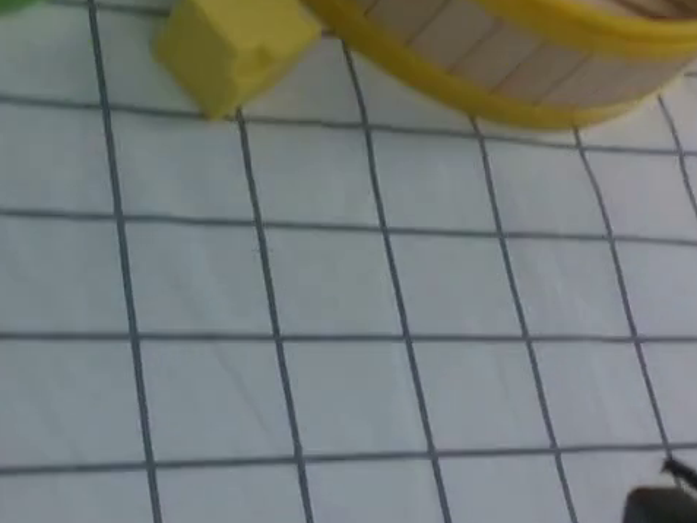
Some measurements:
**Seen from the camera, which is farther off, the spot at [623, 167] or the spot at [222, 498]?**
The spot at [623, 167].

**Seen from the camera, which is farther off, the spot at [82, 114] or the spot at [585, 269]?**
The spot at [585, 269].

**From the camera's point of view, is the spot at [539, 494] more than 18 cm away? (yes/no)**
Yes.

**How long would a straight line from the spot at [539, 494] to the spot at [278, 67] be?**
16.1 cm.

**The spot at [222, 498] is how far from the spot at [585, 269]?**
17.2 cm.

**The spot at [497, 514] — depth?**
42.0 cm.

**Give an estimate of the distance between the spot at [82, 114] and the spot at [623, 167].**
21.5 cm.

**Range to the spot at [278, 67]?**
42.4 cm.

